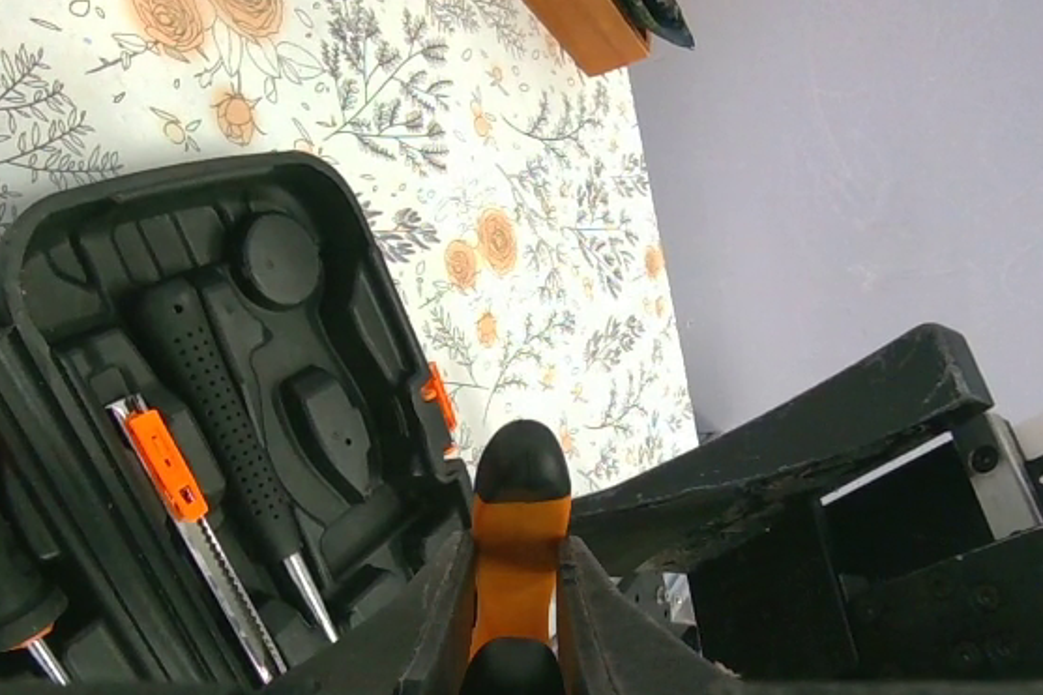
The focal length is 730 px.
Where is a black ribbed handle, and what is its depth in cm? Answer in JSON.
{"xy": [178, 343], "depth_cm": 24.0}
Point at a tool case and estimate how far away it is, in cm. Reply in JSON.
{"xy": [261, 236], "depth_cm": 27.2}
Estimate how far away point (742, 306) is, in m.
0.678
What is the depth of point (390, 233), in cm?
35.6
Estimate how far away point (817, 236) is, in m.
0.622
